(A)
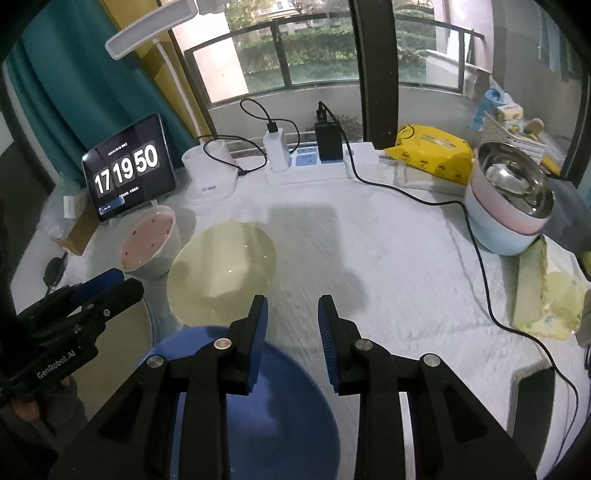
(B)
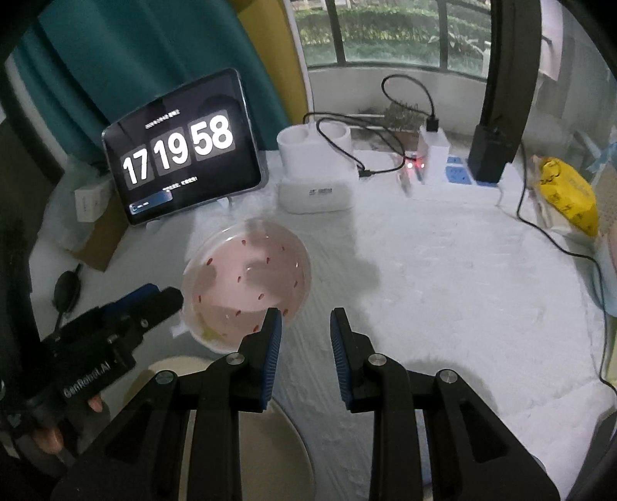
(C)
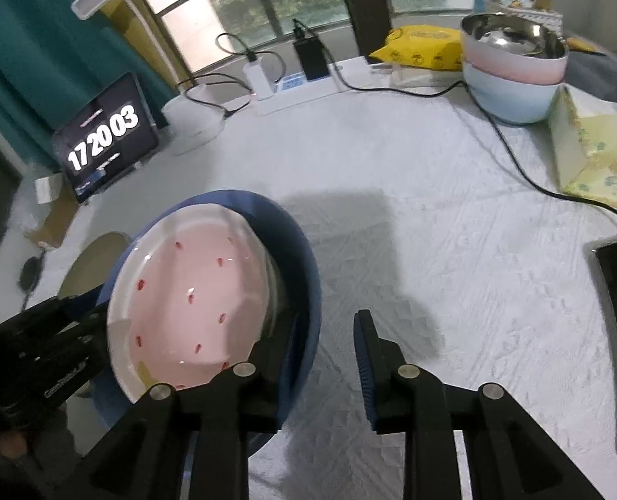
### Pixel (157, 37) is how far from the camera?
0.309 m

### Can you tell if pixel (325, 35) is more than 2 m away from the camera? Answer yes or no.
no

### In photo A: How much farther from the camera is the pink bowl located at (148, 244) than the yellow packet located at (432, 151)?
0.059 m

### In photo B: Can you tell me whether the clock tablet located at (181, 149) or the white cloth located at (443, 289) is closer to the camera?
the white cloth

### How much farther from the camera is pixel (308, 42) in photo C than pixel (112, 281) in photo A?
0.154 m

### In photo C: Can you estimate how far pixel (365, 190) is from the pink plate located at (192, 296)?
0.166 m

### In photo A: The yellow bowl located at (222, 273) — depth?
0.269 m

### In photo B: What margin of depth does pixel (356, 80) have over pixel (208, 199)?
1.010 m

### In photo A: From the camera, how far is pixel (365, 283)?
0.233 m

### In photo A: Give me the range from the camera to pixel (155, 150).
0.368 m

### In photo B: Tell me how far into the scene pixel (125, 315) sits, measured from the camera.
0.107 m

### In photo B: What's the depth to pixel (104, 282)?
0.290 m

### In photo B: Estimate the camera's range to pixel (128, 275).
0.285 m

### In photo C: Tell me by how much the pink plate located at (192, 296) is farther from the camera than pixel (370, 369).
0.086 m

